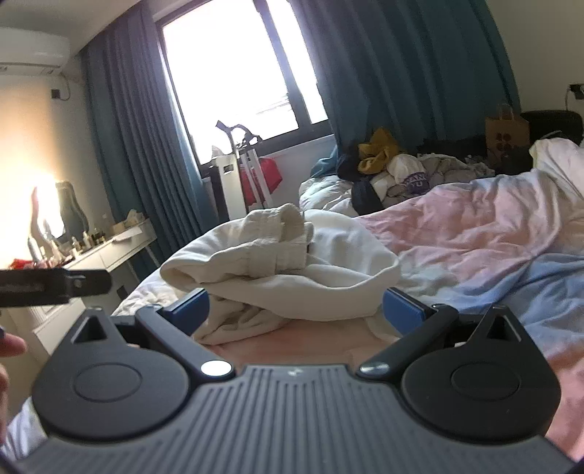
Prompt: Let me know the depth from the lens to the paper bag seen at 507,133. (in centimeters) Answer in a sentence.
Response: Seen from the camera, the paper bag seen at 507,133 lies at a depth of 110.0 centimeters.

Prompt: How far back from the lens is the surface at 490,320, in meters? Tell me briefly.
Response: The surface at 490,320 is at a depth of 0.069 meters.

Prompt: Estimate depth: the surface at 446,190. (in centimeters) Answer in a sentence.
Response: The camera sees the surface at 446,190 at a depth of 57.1 centimeters.

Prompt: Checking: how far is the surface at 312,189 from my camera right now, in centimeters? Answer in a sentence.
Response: In this image, the depth of the surface at 312,189 is roughly 131.4 centimeters.

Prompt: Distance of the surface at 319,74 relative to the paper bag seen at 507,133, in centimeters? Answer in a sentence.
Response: In the real scene, the paper bag seen at 507,133 and the surface at 319,74 are separated by 111.4 centimeters, point to point.

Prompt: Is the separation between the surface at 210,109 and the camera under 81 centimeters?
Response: No

